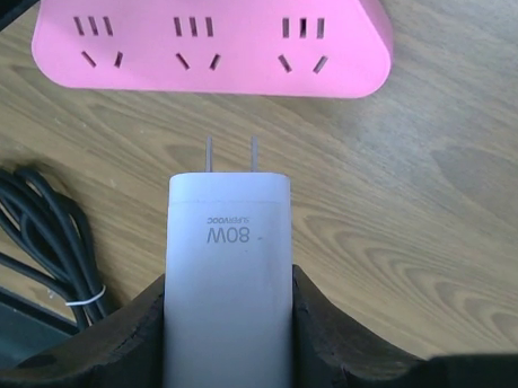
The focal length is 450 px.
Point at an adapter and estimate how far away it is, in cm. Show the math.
Position in the image: (229, 255)
Endpoints: (166, 275), (291, 275)
Span in pixels = 291 − 166 = 125 px
Actual span ≈ 3.0 cm
Distance = focal length × actual span ÷ span in pixels = 450 × 3.0 ÷ 125 = 10.8 cm
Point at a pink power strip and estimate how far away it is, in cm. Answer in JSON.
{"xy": [254, 18], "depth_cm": 16.1}
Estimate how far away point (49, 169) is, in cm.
26.5
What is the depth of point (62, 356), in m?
0.08
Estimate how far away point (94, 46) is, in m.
0.18
